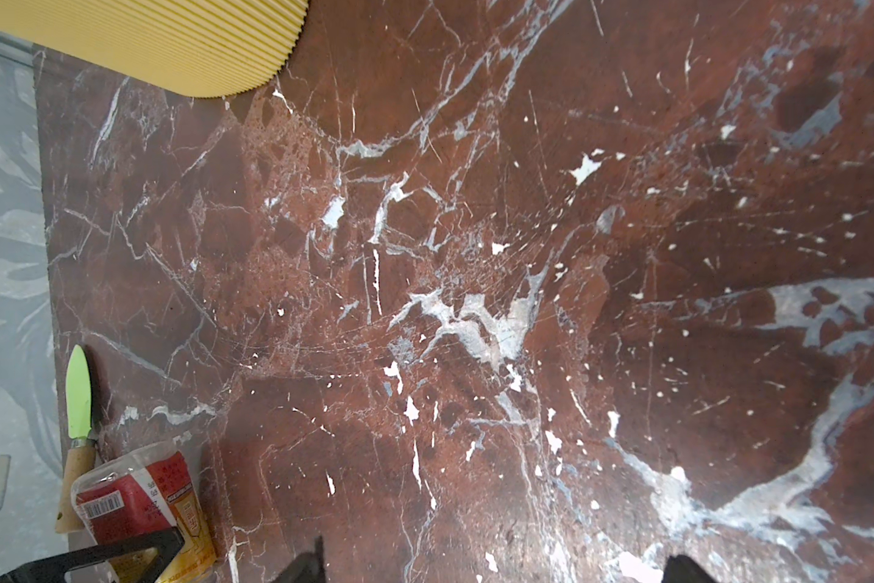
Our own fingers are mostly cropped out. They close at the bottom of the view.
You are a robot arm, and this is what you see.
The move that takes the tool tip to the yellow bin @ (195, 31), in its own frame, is 16.2 cm left, 12.8 cm up and 22.1 cm forward.
